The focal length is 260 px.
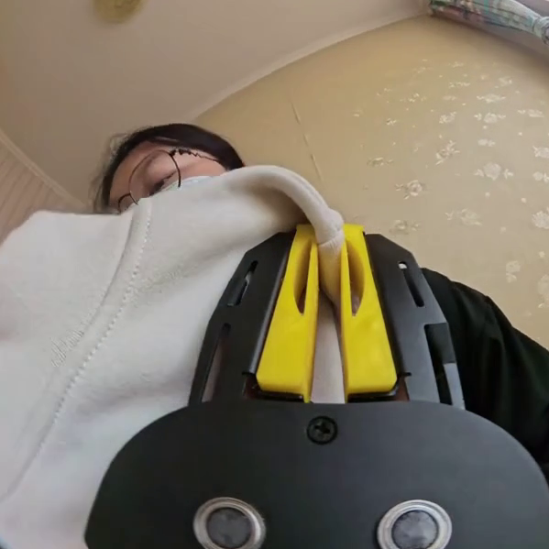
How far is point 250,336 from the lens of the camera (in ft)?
0.259

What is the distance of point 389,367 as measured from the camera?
0.065m

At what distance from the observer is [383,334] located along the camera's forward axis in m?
0.072

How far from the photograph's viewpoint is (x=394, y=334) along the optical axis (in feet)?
0.230

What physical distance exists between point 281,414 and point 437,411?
3.5 centimetres

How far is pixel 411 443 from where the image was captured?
0.148 feet

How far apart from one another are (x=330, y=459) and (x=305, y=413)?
1.2 centimetres

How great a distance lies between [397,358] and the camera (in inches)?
2.60

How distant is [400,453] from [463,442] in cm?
1.5

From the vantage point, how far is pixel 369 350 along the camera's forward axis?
0.070m

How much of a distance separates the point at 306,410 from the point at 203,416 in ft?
0.080

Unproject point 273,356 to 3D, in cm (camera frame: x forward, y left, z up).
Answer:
(7.4, 0.1, -2.3)

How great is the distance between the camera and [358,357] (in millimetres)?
69

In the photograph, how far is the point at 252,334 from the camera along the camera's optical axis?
7.9 cm

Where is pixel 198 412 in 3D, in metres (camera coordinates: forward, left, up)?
(0.059, 0.020, -0.034)

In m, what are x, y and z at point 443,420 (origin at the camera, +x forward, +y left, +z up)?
(0.046, -0.035, -0.035)
